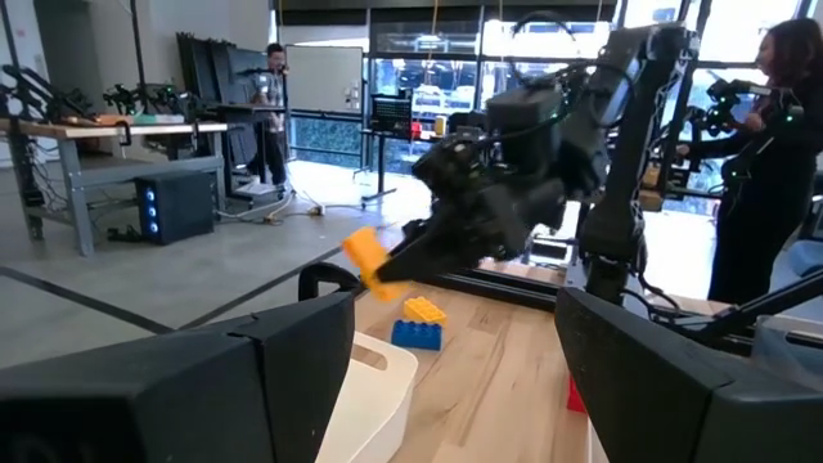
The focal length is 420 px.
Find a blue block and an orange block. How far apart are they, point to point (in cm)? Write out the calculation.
Blue block: pixel (416, 335), depth ≈ 54.4 cm
Orange block: pixel (367, 255), depth ≈ 34.5 cm
Offset in the image plane ≈ 12.1 cm
Depth offset = 54.4 - 34.5 = 19.9 cm
Straight-line distance = sqrt(offset in the image plane^2 + depth offset^2) = sqrt(12.1^2 + 19.9^2) = 23.3 cm
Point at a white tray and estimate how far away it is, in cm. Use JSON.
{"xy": [367, 380], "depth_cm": 41.1}
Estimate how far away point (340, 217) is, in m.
4.044
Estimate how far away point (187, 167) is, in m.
3.365
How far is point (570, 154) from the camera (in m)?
0.390
